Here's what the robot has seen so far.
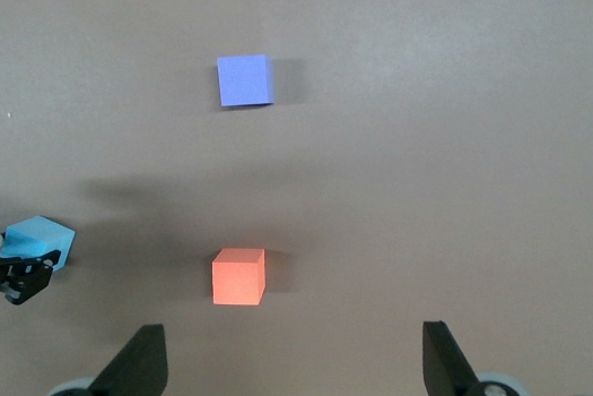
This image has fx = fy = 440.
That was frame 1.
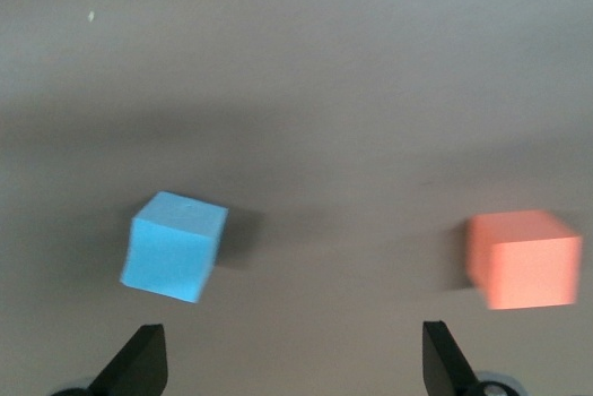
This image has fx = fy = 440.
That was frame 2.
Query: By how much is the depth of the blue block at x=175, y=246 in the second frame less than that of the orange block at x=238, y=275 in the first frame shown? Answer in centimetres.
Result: 26.3 centimetres
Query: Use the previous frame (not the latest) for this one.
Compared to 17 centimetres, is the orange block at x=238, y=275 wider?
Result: no
